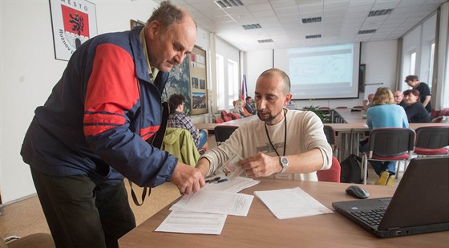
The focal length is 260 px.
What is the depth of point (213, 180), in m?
1.32
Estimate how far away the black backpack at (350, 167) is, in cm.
269.1
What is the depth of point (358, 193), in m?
1.06
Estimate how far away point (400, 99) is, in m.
4.86
